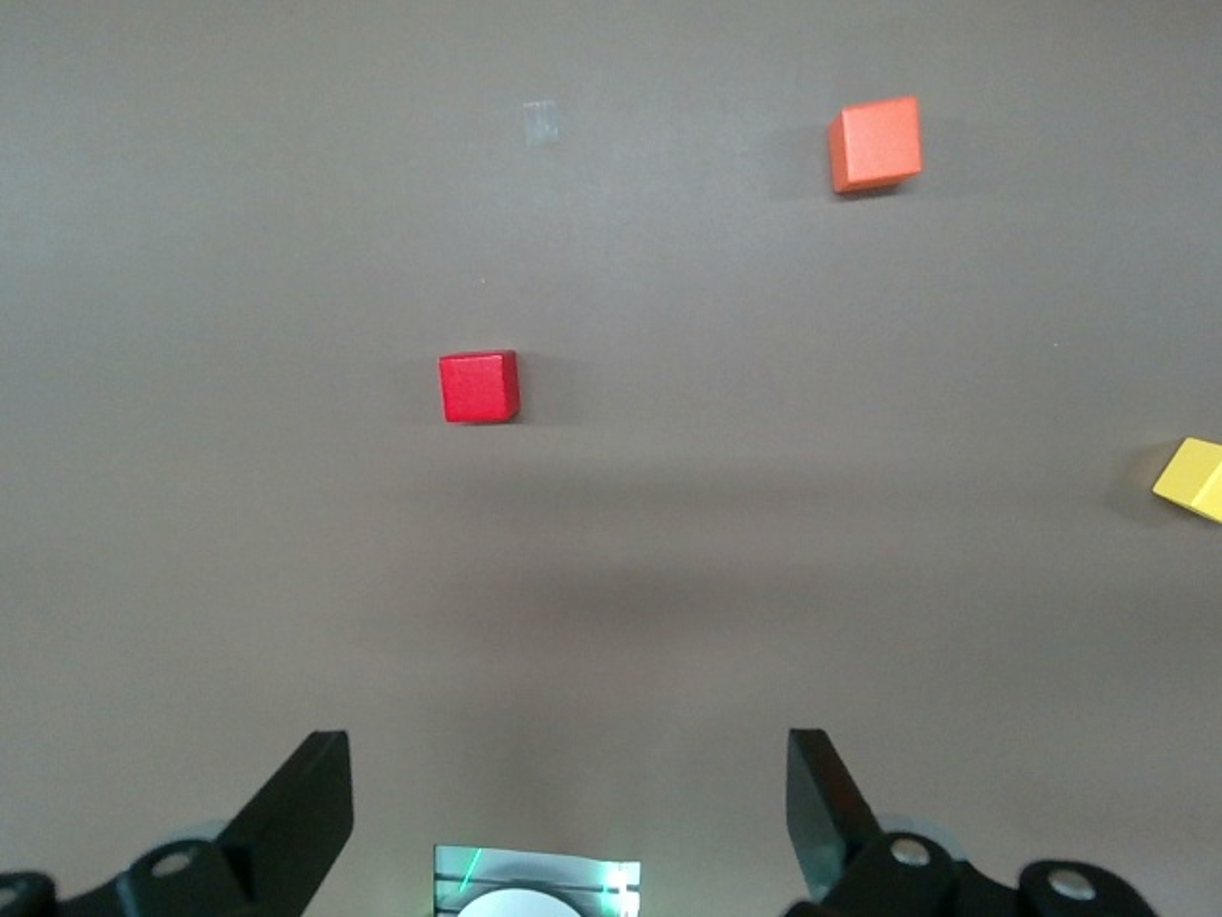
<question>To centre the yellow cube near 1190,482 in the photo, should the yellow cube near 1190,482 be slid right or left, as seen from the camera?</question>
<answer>left</answer>
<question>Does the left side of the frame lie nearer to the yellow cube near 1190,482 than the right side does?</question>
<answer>no</answer>
